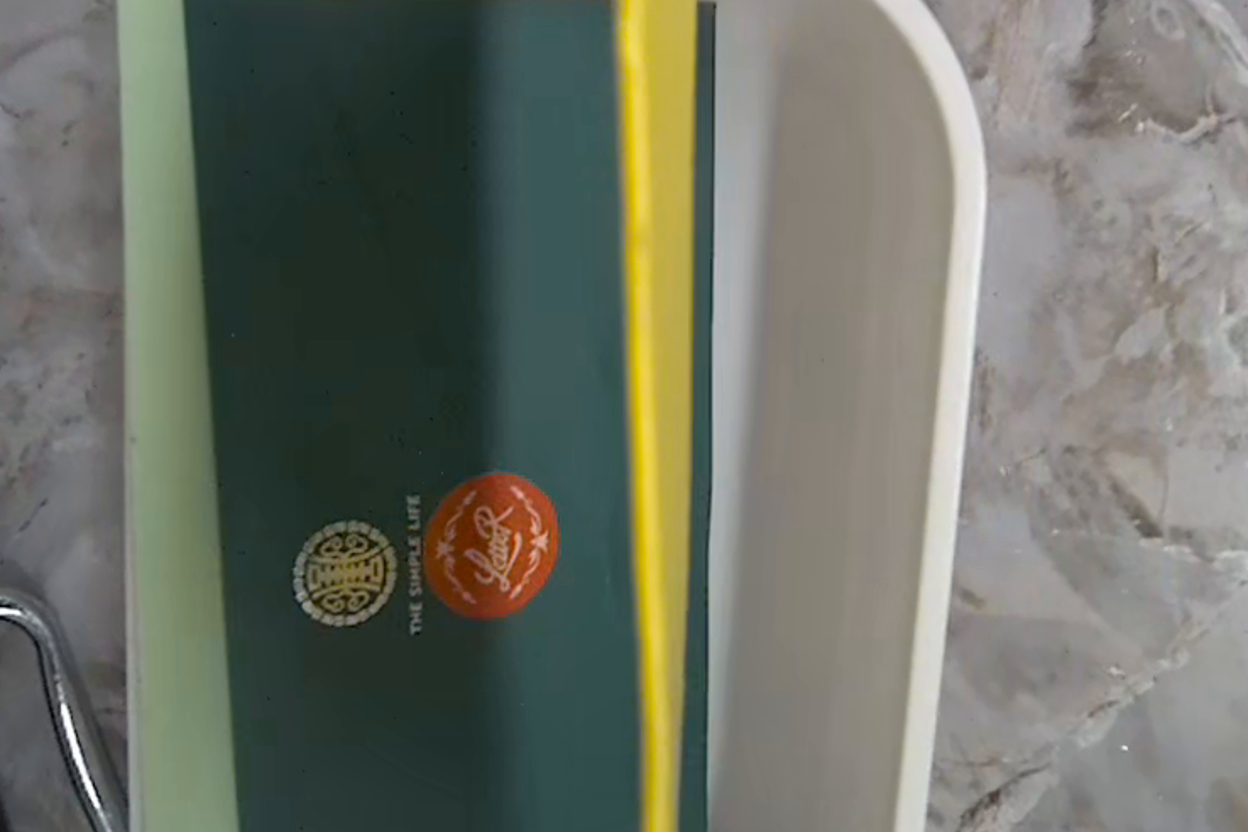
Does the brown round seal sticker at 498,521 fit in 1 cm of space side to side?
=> no
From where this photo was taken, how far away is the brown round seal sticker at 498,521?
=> 243 mm
